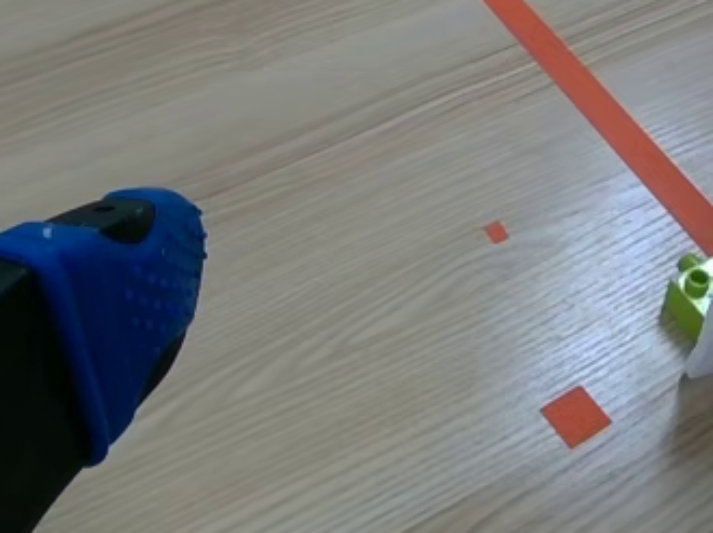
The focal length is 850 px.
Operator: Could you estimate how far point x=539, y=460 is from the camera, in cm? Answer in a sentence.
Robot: The estimated depth of point x=539, y=460 from the camera is 31.3 centimeters.
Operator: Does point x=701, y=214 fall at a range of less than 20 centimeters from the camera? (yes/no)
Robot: no
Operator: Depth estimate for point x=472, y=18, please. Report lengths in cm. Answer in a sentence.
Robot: Relative to the camera, point x=472, y=18 sits at a depth of 44.6 centimeters.
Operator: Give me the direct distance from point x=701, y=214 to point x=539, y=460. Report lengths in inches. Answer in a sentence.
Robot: Point x=539, y=460 lies at a distance from point x=701, y=214 of about 5.4 inches.
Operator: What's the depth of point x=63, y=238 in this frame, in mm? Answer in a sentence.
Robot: The camera is separated from point x=63, y=238 by 95 millimeters.
